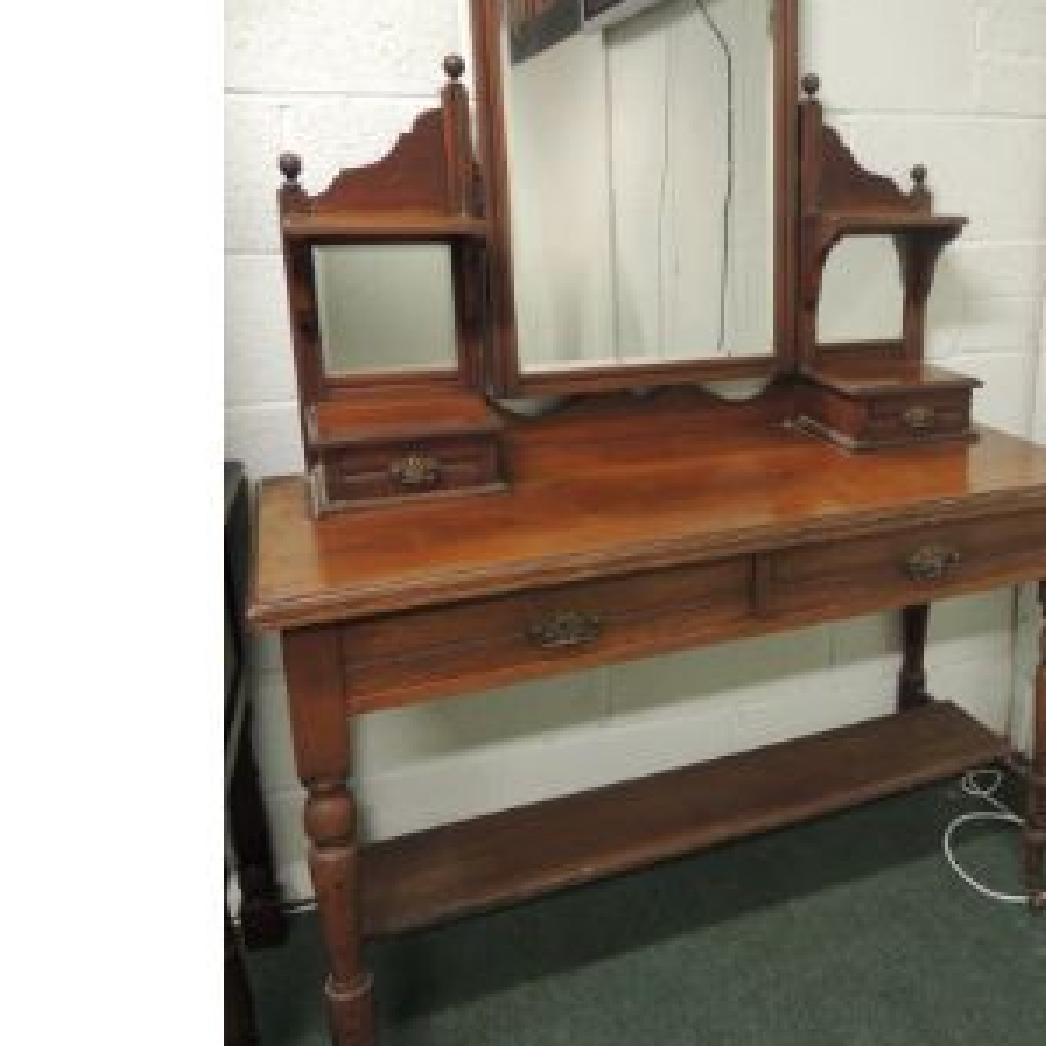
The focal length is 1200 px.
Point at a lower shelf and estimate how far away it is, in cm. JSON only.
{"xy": [662, 816], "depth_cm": 190.5}
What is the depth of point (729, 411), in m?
2.011
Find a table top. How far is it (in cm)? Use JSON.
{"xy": [634, 509], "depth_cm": 165.0}
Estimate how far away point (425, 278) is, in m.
1.775
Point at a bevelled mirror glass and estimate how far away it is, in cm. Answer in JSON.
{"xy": [638, 166], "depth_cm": 184.9}
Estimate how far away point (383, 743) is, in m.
2.021
